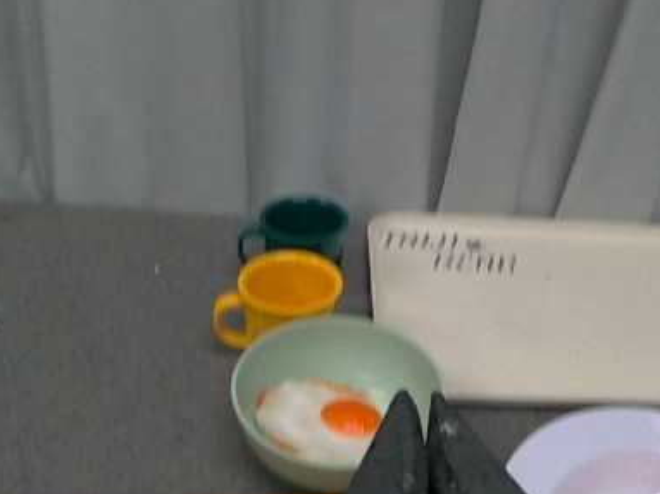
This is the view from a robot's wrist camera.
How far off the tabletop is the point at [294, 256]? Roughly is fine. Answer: 72 mm
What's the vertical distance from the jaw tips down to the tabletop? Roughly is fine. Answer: 273 mm
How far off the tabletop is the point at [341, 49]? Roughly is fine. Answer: 185 mm
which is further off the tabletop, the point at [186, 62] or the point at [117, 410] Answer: the point at [186, 62]
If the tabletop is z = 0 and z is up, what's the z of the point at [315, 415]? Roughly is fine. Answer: 28 mm
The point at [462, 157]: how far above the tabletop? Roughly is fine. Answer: 91 mm
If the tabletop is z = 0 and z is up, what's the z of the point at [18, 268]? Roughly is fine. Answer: 0 mm
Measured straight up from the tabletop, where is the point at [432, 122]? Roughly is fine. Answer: 122 mm
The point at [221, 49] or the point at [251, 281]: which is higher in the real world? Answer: the point at [221, 49]
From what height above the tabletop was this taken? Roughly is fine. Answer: 341 mm
